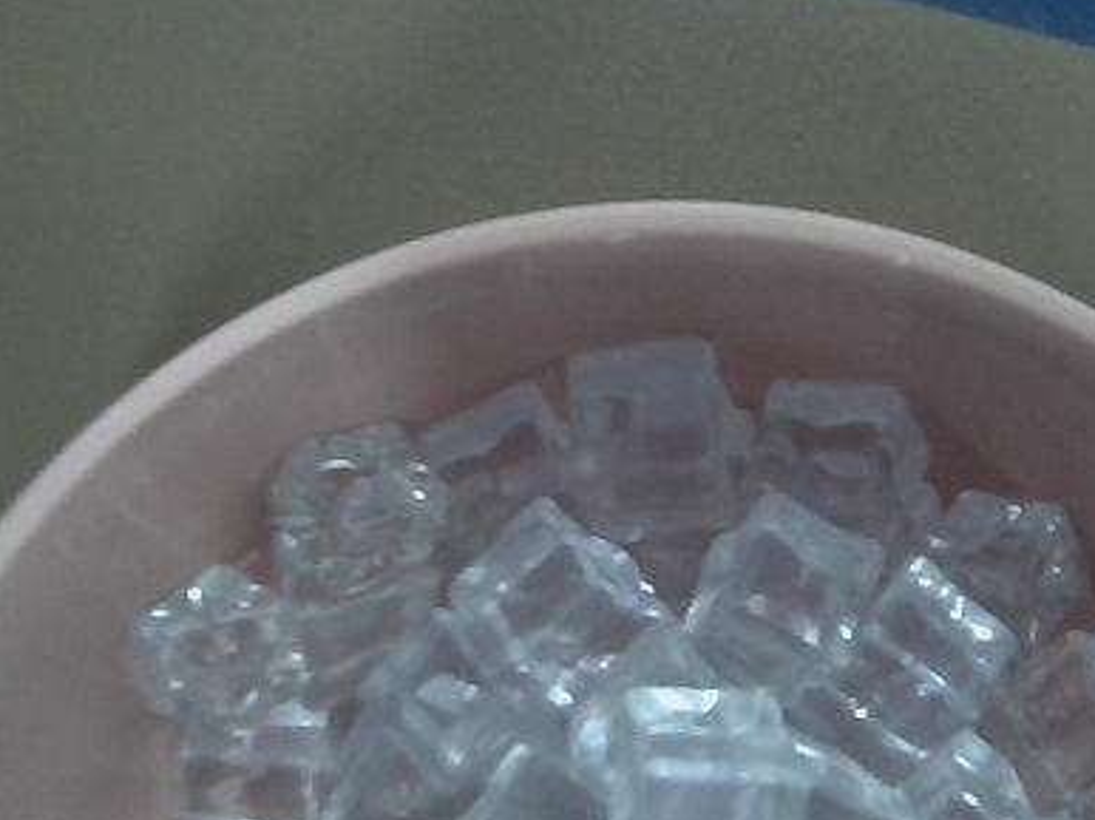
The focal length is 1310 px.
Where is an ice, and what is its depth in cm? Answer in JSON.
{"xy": [356, 503], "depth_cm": 19.8}
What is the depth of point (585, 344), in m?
0.195
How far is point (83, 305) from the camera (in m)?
0.243
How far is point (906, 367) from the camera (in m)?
0.185
